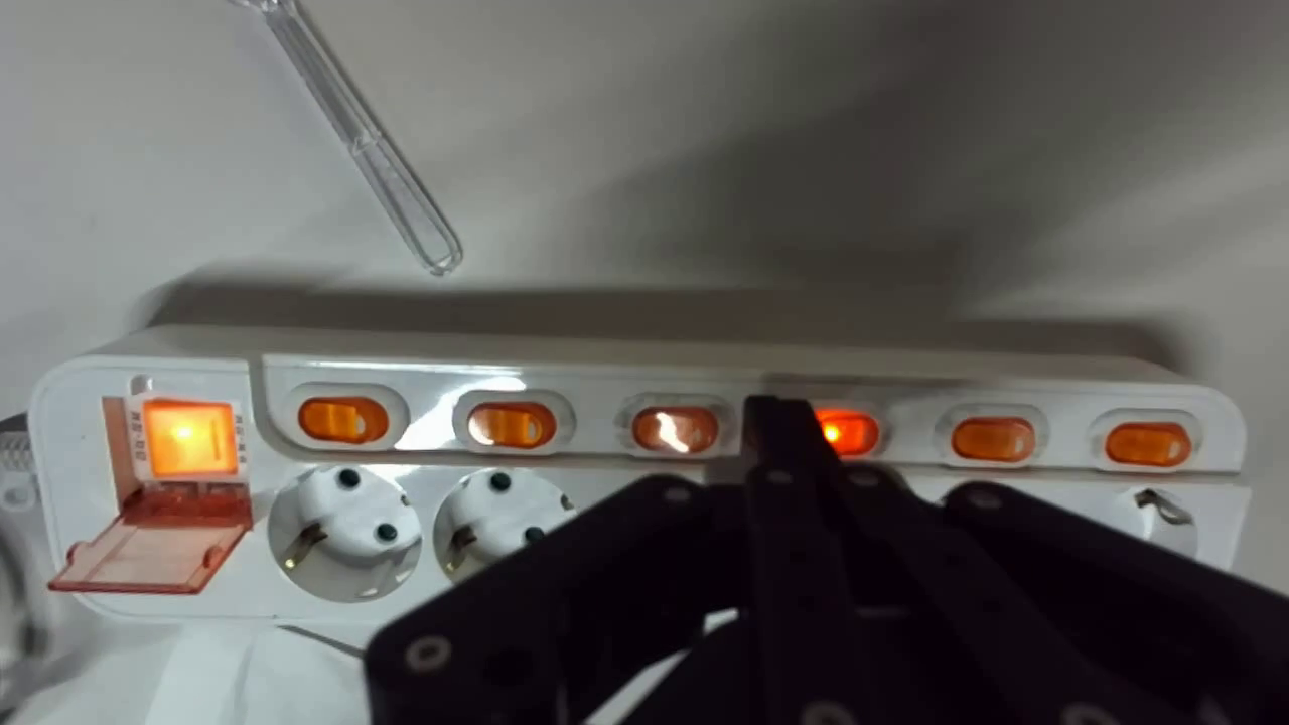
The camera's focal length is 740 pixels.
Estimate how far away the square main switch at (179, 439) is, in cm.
18.9
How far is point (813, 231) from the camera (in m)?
0.213
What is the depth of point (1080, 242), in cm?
21.7
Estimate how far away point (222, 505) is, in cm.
19.0
